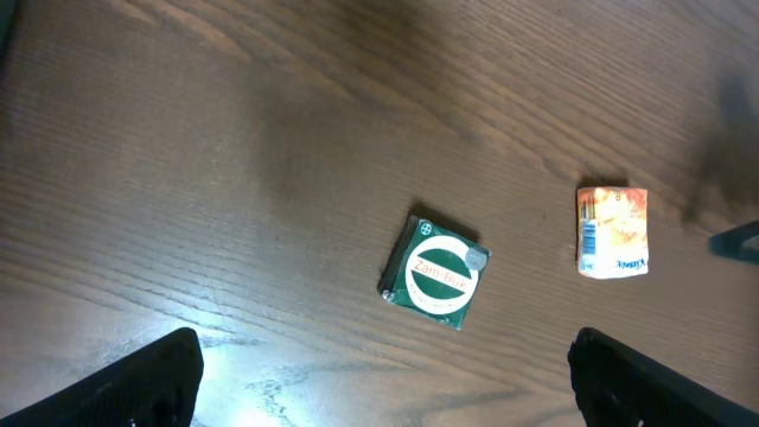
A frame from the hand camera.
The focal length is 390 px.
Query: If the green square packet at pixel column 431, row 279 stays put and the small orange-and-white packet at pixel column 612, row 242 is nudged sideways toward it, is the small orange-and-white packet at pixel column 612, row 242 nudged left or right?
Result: left
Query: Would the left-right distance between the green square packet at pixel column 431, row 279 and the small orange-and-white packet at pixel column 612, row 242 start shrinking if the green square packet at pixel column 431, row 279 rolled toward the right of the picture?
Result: yes
